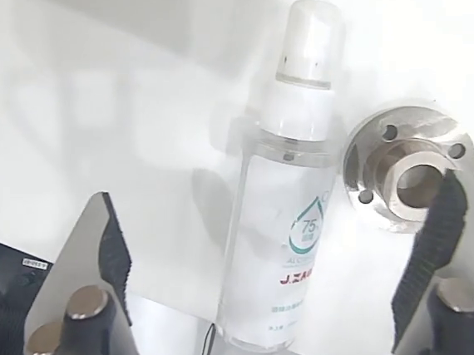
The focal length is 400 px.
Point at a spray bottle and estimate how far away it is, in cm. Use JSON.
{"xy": [287, 171], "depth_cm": 15.3}
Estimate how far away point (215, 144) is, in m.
0.183
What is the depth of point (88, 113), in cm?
18.3
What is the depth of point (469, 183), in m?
0.102
